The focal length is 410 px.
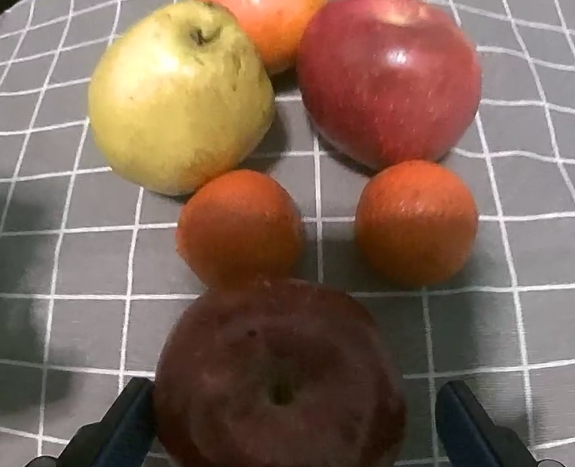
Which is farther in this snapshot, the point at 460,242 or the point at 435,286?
the point at 435,286

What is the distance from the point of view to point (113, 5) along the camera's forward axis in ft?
0.73

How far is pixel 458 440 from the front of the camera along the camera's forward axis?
85 mm

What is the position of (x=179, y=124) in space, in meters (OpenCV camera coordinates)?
(-0.034, -0.034, 0.121)

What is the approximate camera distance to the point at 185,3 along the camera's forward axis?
0.386 feet

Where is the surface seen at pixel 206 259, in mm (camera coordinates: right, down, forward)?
(-27, 8, 132)

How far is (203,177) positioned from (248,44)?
0.161 feet

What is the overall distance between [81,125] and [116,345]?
0.12 m

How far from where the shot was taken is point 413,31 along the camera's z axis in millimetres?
122

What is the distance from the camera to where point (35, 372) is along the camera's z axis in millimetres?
151

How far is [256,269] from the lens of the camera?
12.9cm

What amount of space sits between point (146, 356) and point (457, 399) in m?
0.12

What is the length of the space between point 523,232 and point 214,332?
13.6 centimetres

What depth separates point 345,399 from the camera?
86mm

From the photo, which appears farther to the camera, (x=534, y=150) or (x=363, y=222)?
(x=534, y=150)

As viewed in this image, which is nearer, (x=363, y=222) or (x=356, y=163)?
(x=363, y=222)

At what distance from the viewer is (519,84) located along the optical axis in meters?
0.18

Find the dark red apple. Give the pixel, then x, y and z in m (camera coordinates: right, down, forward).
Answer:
(280, 401), at (-0.002, 0.038, 0.088)
